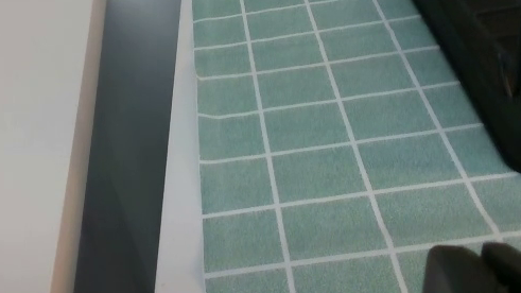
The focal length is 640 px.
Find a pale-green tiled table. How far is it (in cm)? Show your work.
Position in the image: (309, 175)
Edges: (200, 157), (490, 143)
Span in pixels = sqrt((490 - 200)^2 + (157 - 143)^2) = 290 px
Physical span: about 17.3 cm
Distance = focal length * physical span / span in pixels = 640 * 17.3 / 290 = 38.2 cm
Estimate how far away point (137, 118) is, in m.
0.79
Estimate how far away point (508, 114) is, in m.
0.36
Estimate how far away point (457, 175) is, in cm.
36.5
